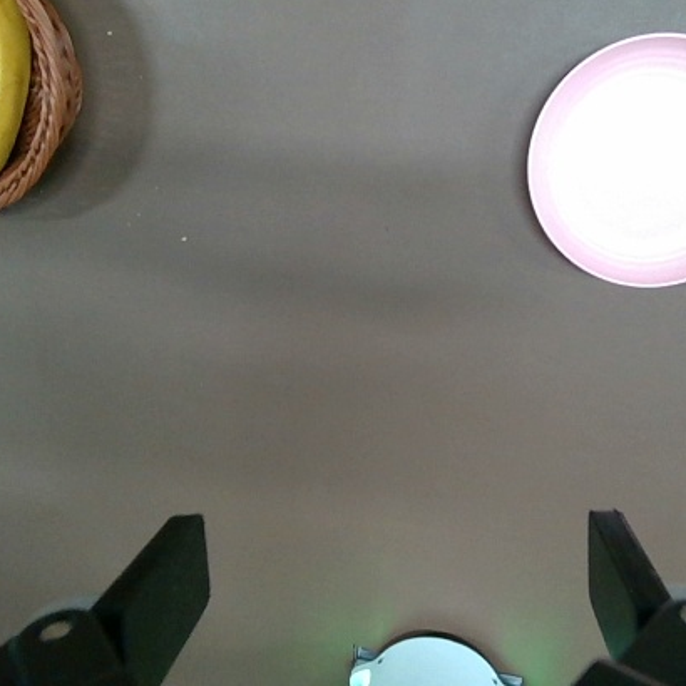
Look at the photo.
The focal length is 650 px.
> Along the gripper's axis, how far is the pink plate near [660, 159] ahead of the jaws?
The pink plate near [660, 159]: 357 millimeters.
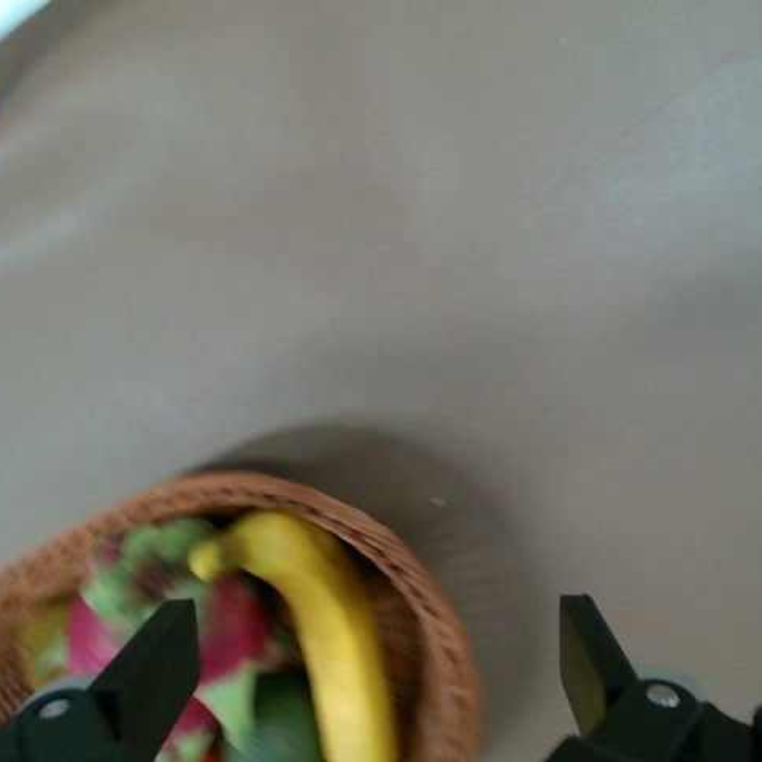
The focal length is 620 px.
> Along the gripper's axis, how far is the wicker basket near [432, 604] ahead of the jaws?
The wicker basket near [432, 604]: 135 millimeters.
